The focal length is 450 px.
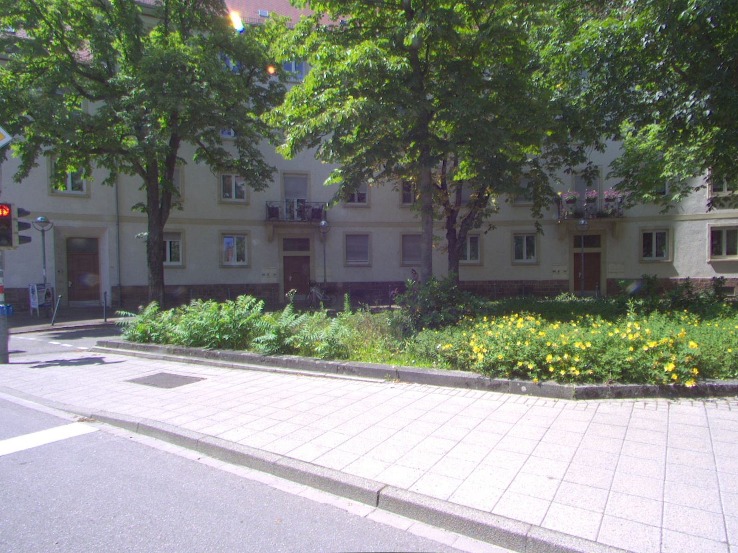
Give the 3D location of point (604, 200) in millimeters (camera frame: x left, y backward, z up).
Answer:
(-12153, -22950, 3780)

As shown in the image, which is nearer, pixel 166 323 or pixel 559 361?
pixel 559 361

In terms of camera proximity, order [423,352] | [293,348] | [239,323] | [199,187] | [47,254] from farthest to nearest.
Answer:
[199,187]
[47,254]
[239,323]
[293,348]
[423,352]

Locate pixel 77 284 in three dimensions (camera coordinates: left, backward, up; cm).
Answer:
(1316, -2098, -36)

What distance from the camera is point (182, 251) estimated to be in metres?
22.2

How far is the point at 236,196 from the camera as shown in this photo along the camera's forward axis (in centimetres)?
2309

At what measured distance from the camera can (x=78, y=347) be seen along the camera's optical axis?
35.6ft

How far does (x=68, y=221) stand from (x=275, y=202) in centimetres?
889

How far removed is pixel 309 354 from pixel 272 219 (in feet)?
55.1

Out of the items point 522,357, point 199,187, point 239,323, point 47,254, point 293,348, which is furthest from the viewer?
point 199,187

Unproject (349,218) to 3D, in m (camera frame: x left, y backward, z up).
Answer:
(0.98, -23.99, 2.93)

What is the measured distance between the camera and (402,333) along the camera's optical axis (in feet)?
25.6

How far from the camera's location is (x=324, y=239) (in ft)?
76.9

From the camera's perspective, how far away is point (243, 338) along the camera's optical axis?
27.8 ft

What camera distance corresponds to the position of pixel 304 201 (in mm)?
24054

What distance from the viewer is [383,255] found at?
2420 centimetres

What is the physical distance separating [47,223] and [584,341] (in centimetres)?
1960

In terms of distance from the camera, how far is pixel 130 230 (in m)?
21.2

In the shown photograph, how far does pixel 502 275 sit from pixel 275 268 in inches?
471

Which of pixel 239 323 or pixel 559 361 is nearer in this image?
pixel 559 361

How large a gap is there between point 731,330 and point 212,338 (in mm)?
8150

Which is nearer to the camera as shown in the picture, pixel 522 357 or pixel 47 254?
pixel 522 357

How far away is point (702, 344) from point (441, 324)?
3.54 m
